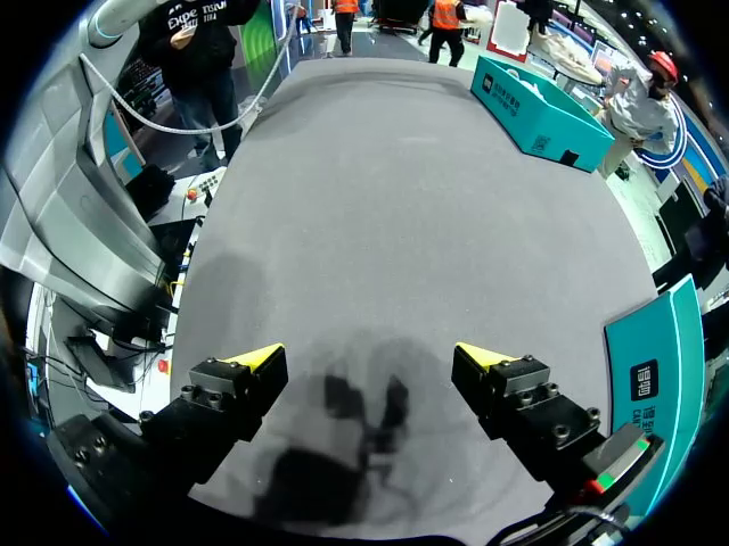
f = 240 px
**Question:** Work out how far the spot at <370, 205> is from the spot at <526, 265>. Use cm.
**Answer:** Around 23.4cm.

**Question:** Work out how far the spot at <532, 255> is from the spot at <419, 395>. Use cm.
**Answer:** Around 24.8cm.

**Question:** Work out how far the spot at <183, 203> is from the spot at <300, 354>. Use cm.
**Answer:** Around 72.3cm.

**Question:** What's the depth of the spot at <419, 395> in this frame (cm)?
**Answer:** Around 20.8cm.

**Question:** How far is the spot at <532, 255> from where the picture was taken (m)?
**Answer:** The depth is 0.292m.

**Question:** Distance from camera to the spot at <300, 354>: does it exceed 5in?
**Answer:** yes

